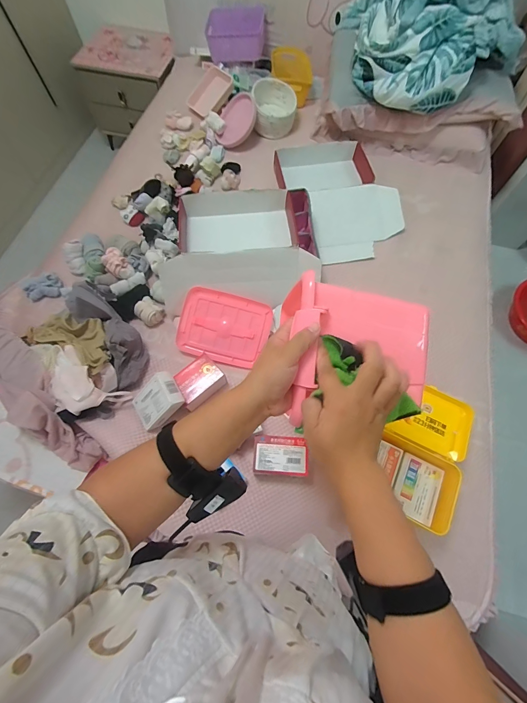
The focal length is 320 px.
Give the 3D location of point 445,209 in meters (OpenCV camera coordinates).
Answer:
(0.699, -0.548, 1.221)

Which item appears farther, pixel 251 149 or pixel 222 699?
pixel 251 149

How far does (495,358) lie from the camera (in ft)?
5.452

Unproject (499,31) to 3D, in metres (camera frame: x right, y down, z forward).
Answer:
(0.815, -1.102, 1.094)

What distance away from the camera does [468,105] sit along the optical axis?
1211 millimetres

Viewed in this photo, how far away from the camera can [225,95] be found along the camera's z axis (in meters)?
1.452

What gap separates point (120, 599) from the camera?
268mm

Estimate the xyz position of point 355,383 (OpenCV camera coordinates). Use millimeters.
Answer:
(95, 33, 328)

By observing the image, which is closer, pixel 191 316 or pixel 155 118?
pixel 191 316

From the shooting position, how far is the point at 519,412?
1.584m

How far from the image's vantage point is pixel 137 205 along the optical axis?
1.178 m

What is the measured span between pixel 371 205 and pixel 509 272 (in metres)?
1.118

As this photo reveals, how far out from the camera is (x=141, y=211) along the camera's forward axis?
3.911 feet

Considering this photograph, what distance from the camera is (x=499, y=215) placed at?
1.854m

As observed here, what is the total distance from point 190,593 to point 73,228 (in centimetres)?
128.5

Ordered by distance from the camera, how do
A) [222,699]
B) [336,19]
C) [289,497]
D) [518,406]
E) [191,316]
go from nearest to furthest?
[222,699] → [289,497] → [191,316] → [336,19] → [518,406]

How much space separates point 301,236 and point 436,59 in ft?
2.556

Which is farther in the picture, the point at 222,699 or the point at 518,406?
the point at 518,406

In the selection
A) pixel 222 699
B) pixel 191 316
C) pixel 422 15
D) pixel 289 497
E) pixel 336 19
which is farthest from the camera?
pixel 336 19

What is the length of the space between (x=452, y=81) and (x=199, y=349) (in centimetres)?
128.8

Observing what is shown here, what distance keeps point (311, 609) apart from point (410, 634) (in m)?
0.142

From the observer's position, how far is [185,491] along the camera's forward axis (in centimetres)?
34.5

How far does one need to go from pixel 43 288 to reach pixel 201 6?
60.77 inches
